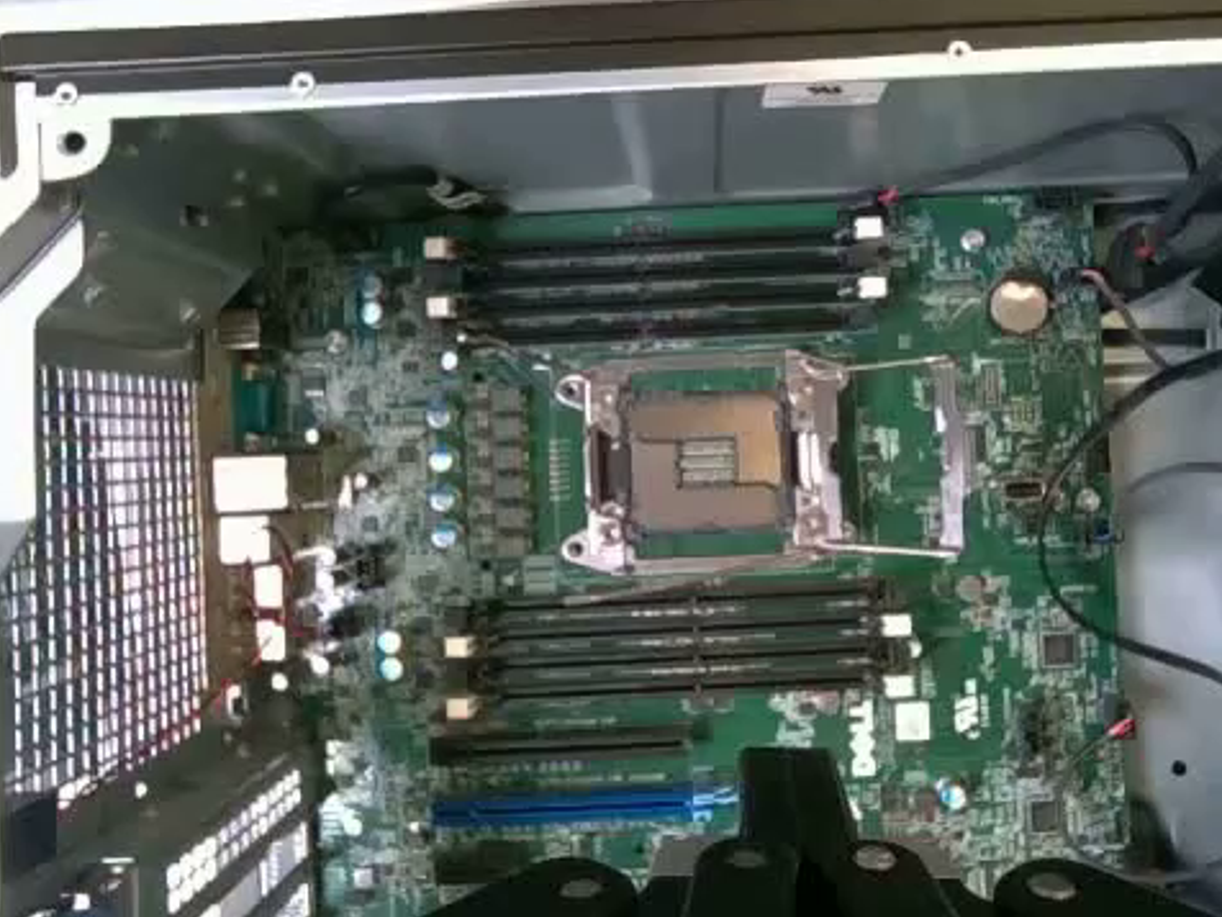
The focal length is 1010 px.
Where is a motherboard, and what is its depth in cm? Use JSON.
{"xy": [666, 491], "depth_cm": 35.8}
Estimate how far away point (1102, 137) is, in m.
0.293
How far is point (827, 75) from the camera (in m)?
0.215
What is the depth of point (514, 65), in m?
0.211
